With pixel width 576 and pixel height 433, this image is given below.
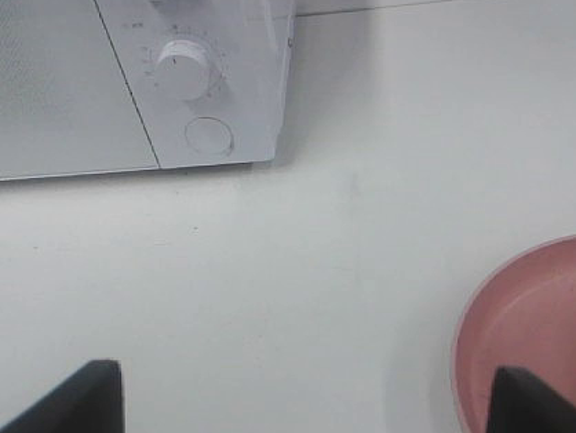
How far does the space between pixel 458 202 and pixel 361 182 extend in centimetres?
7.4

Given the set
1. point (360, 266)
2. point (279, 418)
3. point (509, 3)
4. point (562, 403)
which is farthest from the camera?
point (509, 3)

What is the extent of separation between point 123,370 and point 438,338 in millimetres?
199

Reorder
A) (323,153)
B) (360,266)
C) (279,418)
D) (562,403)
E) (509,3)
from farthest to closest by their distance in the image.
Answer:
(509,3)
(323,153)
(360,266)
(279,418)
(562,403)

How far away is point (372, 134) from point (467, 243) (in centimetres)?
13.8

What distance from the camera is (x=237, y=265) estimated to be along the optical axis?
0.485 m

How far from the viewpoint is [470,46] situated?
628 mm

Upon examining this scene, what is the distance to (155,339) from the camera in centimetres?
45.2

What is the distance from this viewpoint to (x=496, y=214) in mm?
481

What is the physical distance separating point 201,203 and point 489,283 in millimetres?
230

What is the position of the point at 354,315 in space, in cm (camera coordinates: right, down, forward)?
(4.3, 6.3, 44.0)

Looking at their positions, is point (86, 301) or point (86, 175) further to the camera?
point (86, 175)

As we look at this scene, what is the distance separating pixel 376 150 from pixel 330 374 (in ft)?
0.669

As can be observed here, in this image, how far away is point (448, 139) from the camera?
54.3 cm

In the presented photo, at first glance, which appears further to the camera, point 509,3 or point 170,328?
point 509,3

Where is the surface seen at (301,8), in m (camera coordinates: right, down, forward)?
(0.014, -0.214, 0.719)

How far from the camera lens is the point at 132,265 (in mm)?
500

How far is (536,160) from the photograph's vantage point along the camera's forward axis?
0.512 metres

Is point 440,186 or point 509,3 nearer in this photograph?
point 440,186

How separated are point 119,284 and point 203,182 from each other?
0.110m

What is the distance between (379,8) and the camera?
2.288ft

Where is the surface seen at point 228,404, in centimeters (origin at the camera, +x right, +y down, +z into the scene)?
(-3.6, 11.2, 41.0)

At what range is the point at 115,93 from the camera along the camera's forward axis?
0.486m
